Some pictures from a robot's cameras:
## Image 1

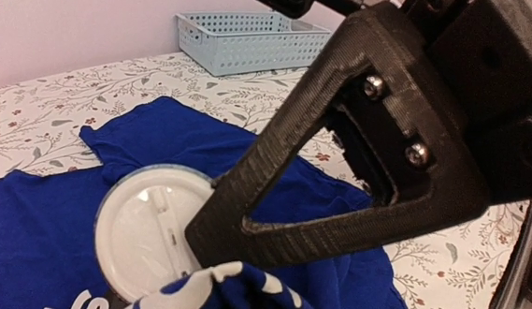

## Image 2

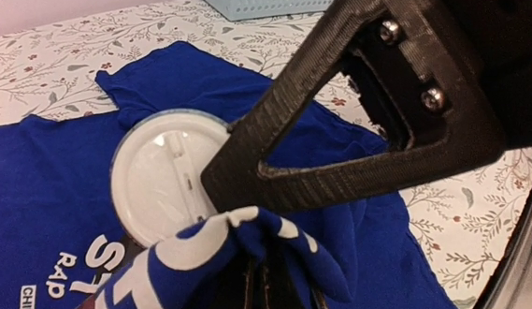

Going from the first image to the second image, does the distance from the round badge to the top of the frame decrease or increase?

decrease

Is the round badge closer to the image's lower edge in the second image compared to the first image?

no

